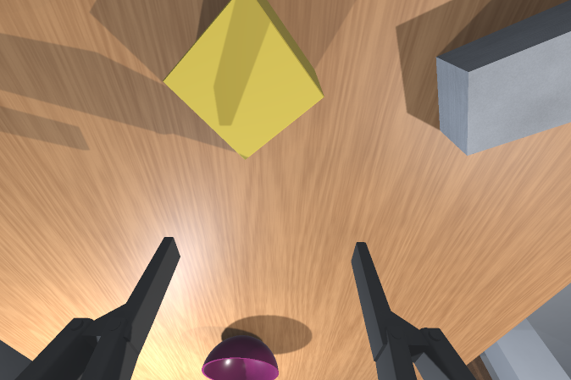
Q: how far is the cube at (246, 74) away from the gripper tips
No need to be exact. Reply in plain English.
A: Distance is 9 centimetres.
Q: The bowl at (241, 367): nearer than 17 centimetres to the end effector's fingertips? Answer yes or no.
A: no
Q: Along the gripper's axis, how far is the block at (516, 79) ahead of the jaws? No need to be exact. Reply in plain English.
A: Still 5 centimetres.
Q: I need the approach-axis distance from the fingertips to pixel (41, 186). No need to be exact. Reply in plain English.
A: Close to 8 centimetres.
